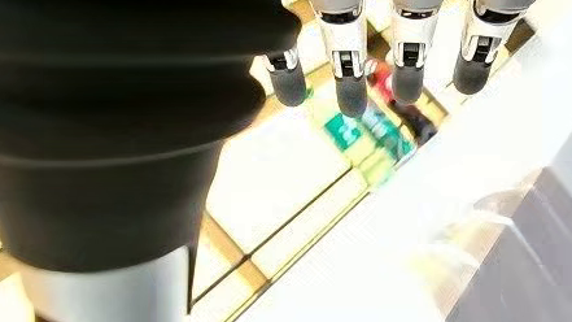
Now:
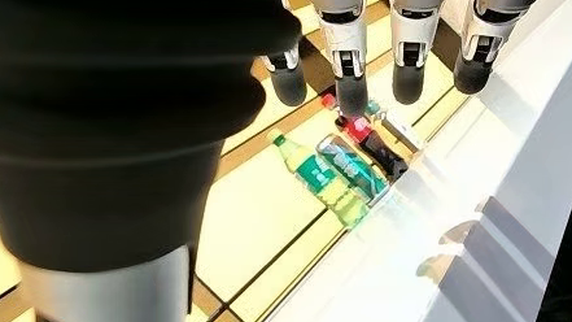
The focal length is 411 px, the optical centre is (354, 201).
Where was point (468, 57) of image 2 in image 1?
on the gripper
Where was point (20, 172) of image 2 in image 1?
on the gripper
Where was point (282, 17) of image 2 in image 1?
on the gripper
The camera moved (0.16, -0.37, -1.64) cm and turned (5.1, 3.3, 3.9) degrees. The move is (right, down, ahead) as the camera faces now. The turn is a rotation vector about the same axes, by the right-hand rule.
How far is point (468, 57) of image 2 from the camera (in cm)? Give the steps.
Match in image 1: it moves with the camera, so can't triangulate
Depth ≈ 15.6 cm
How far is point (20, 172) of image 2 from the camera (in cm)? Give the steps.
Match in image 1: it moves with the camera, so can't triangulate
Depth ≈ 5.3 cm
